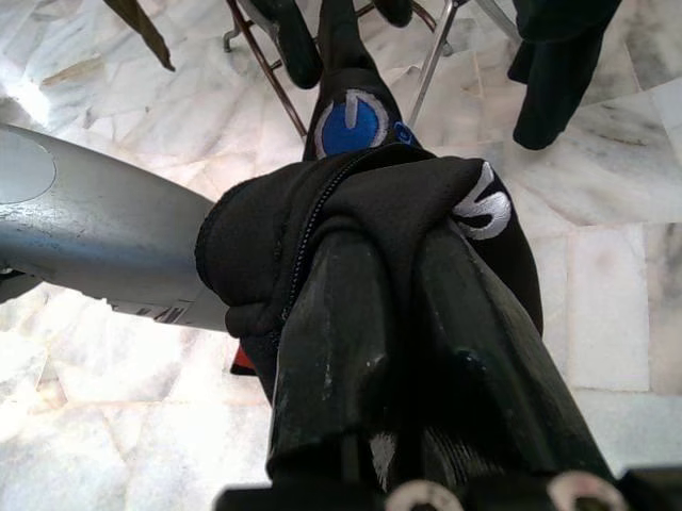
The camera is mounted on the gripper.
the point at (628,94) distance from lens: 0.881m
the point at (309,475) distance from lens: 0.067m
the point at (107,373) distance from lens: 0.926m
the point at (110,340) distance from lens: 0.963m
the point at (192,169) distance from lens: 1.093m
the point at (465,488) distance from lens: 0.061m
